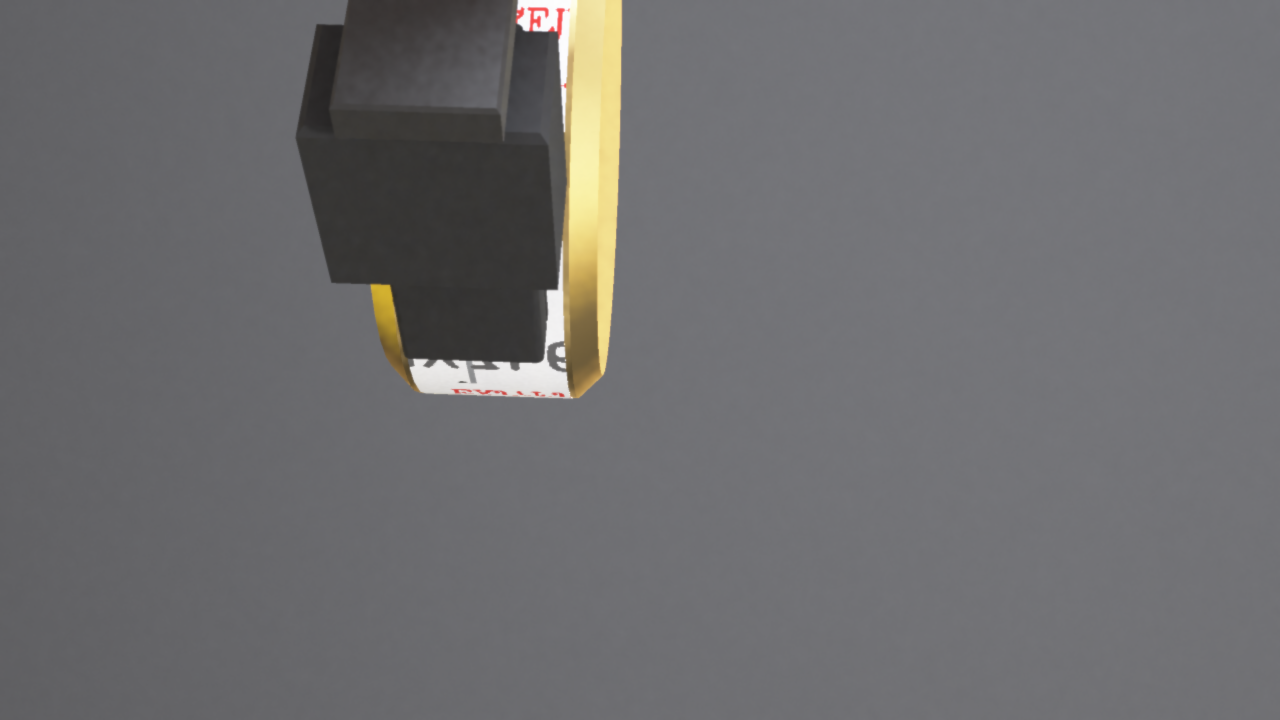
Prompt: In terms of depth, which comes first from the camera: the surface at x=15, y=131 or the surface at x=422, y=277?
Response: surface at x=422, y=277

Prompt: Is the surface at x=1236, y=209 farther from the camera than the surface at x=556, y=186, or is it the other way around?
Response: surface at x=1236, y=209

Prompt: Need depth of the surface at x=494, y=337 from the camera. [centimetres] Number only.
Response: 26.5

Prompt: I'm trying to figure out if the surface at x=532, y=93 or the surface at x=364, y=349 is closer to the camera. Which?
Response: surface at x=532, y=93

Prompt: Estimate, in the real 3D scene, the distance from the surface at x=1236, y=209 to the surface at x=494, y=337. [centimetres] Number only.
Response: 44.8

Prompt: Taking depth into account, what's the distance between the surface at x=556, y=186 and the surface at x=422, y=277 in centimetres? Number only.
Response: 2.2

